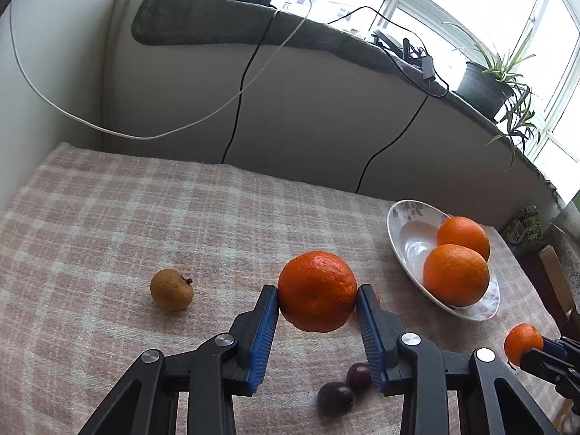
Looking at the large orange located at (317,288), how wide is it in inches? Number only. 1.4
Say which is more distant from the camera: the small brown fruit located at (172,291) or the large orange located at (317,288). small brown fruit
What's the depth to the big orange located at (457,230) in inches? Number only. 10.5
